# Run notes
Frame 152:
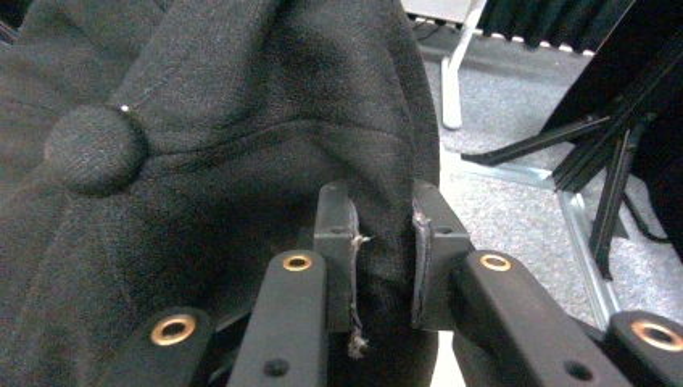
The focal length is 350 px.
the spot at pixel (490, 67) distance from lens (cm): 173
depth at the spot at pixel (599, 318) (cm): 94
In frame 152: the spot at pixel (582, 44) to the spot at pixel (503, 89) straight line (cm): 69
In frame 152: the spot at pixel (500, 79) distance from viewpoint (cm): 167
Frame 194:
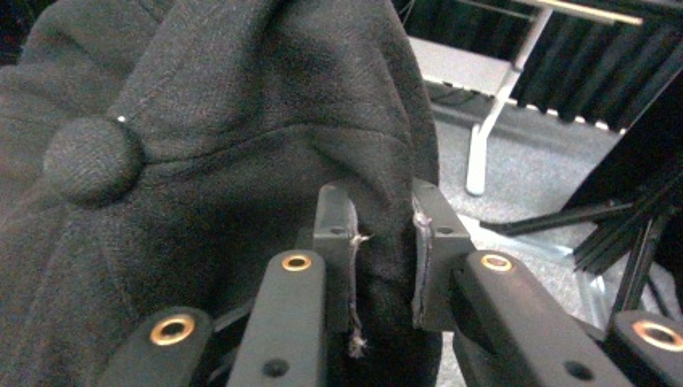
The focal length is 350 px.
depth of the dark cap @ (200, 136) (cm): 9
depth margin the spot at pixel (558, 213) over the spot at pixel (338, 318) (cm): 108
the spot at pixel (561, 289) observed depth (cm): 114
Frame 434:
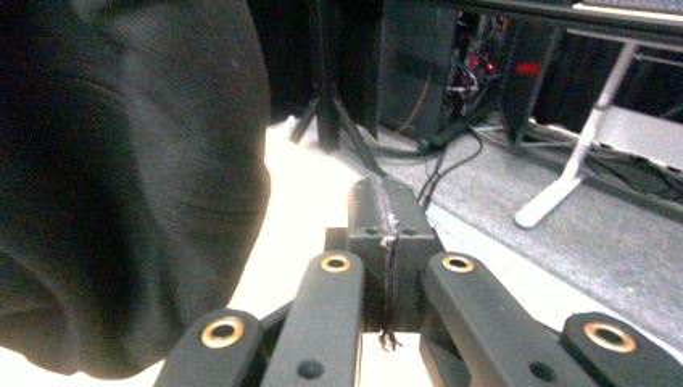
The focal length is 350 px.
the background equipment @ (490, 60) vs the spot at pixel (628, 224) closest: spot at pixel (628, 224)
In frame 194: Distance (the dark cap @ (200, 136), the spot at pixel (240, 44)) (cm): 3
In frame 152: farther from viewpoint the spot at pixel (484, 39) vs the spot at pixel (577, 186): spot at pixel (484, 39)
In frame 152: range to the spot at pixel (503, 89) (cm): 162
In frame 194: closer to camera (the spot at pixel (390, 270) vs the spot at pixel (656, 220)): spot at pixel (390, 270)
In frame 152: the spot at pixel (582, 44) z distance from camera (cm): 188
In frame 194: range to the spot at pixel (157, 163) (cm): 9
